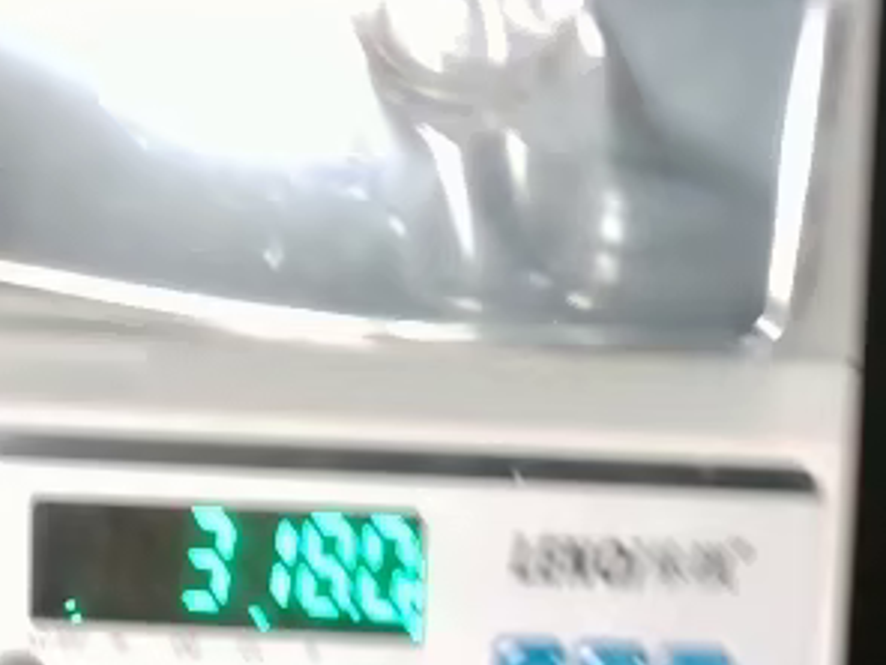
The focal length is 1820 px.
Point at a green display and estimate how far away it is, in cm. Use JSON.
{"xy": [225, 567], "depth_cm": 36.3}
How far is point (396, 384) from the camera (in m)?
0.358
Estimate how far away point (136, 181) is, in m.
0.365
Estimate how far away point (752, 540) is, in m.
0.358
